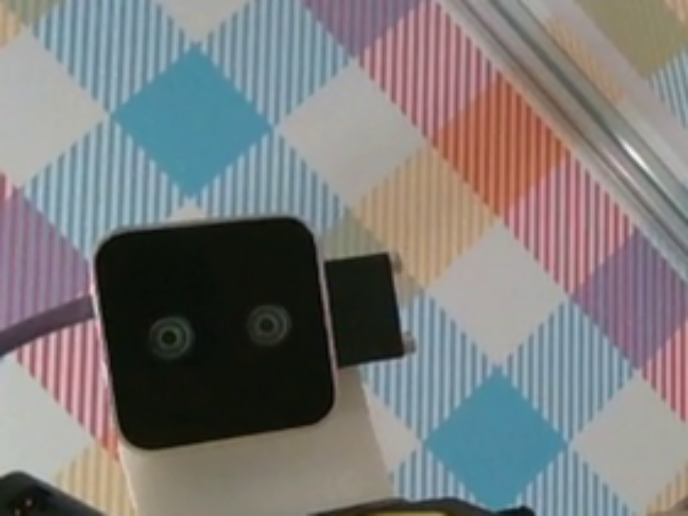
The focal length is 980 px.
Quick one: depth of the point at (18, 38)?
Roughly 788 mm.

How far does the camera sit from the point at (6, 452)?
Approximately 738 mm.

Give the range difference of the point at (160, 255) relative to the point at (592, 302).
Around -620 mm, I think.

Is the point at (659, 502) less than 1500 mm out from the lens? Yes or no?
yes

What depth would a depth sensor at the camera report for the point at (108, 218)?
775 mm or so.

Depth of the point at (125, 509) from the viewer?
That's 741 mm.

